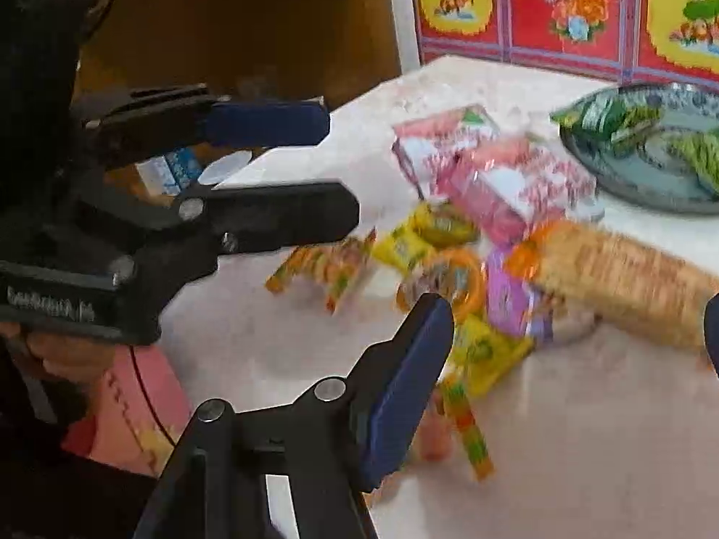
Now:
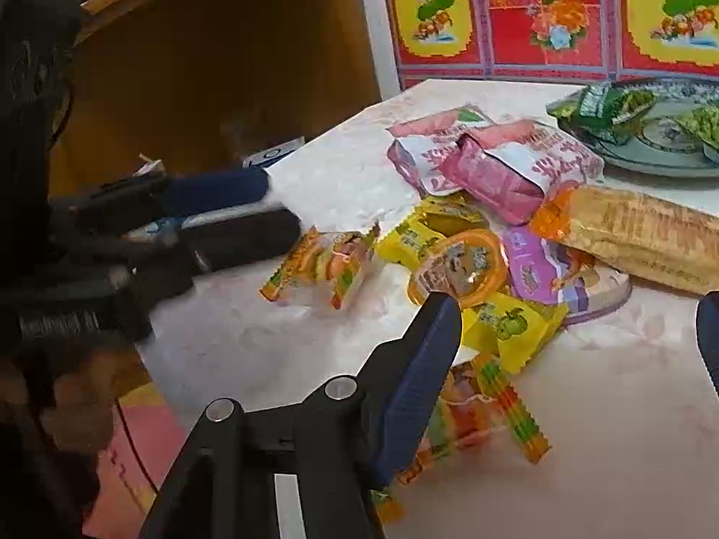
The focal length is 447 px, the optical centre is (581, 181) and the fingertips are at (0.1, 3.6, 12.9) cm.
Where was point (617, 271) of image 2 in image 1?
[585, 308]
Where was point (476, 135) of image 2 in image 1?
[470, 154]
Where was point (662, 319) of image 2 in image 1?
[623, 355]
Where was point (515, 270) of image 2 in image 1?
[492, 294]
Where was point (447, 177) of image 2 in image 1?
[442, 188]
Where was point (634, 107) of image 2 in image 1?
[635, 123]
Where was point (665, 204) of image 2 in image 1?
[639, 247]
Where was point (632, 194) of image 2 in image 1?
[609, 233]
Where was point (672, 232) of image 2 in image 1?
[638, 281]
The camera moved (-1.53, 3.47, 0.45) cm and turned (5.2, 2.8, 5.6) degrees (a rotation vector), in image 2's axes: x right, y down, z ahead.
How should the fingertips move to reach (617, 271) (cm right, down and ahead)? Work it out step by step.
Match in image 1: (585, 308)
Lens distortion: small
Without the rotation = (585, 308) rotated by (-5.2, -2.8, -5.6) degrees = (578, 353)
Disparity in y = 353 − 271 = 82 px
Pixels from centre = 353 − 181 = 172 px
Depth = (focal length × move down − pixels from centre × move ahead) ÷ disparity = (447 × 3.47 − 172 × 0.45) ÷ 82 = (1551.09 − 77.4) ÷ 82 = 1473.69 ÷ 82 = 18.0 cm
Right of the camera = (x − centre x) × depth ÷ focal length = (617 − 581) × 18.0 ÷ 447 = 1.4 cm
Down from the camera = (y − centre y) × depth ÷ focal length = (271 − 181) × 18.0 ÷ 447 = 3.6 cm
Offset = (right, down, depth) − fingertips = (1.4, 3.6, 18.0) − (0.1, 3.6, 12.9) = (1.3, 0.0, 5.1) cm
Is that point where the fingertips would close? no
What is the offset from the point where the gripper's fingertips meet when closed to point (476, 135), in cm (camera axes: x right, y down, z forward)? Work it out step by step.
Match in image 1: (470, 154)
Lens distortion: small
Without the rotation = (470, 154) rotated by (-5.2, -2.8, -5.6) degrees = (446, 207)
Disparity in y = 207 − 135 = 72 px
Pixels from centre = 207 − 181 = 26 px
Depth = (focal length × move down − pixels from centre × move ahead) ÷ disparity = (447 × 3.47 − 26 × 0.45) ÷ 72 = (1551.09 − 11.7) ÷ 72 = 1539.39 ÷ 72 = 21.4 cm
Right of the camera ≈ -5.2 cm
Down from the camera ≈ -2.3 cm
Offset = (right, down, depth) − fingertips = (-5.2, -2.3, 21.4) − (0.1, 3.6, 12.9) = (-5.3, -5.9, 8.5) cm
Is that point where the fingertips would close? no
